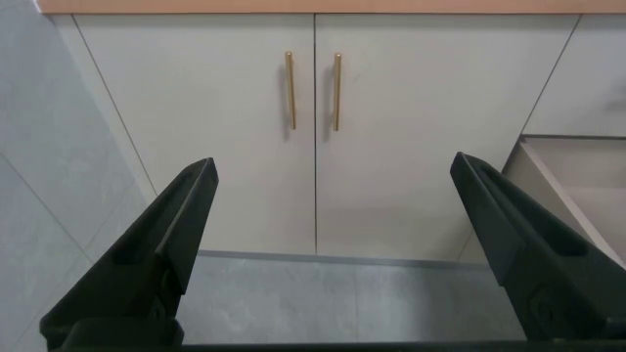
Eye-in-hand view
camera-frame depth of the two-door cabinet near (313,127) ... 62.6 cm
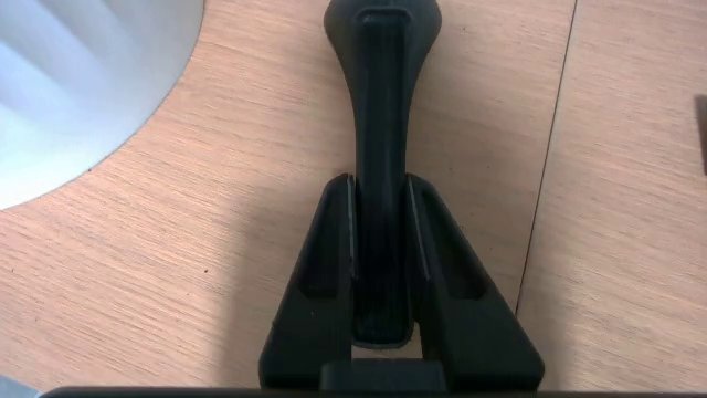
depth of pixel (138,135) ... 14.9 cm
